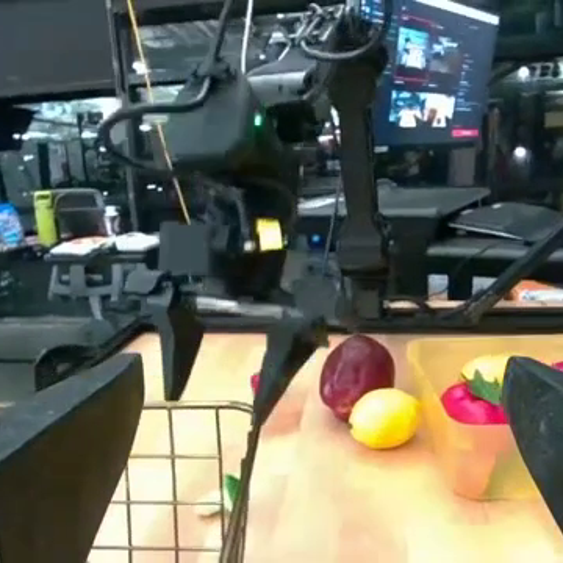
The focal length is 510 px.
**How far forward must the end effector still travel before its fingertips come level with the lemon at (383, 419)? Round it.**
Roughly 28 cm.

**How far is the lemon at (383, 419) displaced sideways from the gripper fingers? Round it.**
Approximately 8 cm to the right.

